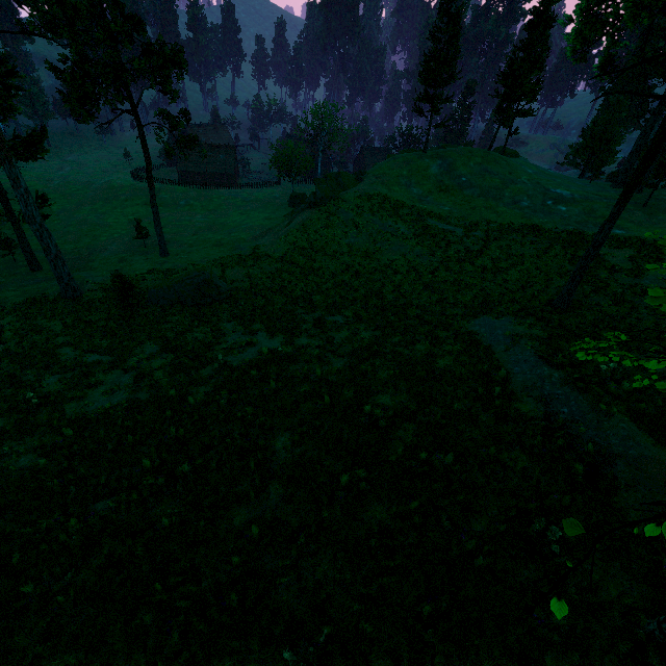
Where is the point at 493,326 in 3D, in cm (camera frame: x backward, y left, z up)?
(-1789, -864, 36)

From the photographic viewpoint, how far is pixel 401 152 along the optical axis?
153ft

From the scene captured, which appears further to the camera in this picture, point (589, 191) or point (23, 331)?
point (589, 191)

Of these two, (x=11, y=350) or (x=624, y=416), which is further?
(x=11, y=350)

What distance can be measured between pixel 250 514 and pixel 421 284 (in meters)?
20.9

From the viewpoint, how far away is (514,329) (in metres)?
16.8

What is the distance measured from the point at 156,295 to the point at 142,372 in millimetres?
13318

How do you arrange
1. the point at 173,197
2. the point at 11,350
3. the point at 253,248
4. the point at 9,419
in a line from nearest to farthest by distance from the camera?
the point at 9,419, the point at 11,350, the point at 253,248, the point at 173,197

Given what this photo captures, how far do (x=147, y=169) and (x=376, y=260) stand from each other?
25.1 metres

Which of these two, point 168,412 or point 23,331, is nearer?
point 168,412

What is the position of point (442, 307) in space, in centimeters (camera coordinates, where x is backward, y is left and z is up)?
(-2161, -712, 165)

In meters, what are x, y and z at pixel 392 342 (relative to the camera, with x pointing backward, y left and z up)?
(-16.53, -2.97, -0.49)

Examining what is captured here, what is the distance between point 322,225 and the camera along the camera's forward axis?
34031 millimetres

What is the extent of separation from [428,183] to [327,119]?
48992 mm

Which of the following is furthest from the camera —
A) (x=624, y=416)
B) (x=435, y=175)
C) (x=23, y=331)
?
(x=435, y=175)

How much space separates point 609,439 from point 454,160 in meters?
41.3

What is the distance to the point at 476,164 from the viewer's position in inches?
1619

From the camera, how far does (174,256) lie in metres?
38.8

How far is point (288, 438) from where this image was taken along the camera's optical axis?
30.1ft

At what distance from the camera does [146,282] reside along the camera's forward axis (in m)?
32.0

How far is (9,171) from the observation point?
23.5m

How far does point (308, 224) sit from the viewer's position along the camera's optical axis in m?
35.4

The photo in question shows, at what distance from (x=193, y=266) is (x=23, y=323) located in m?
14.6
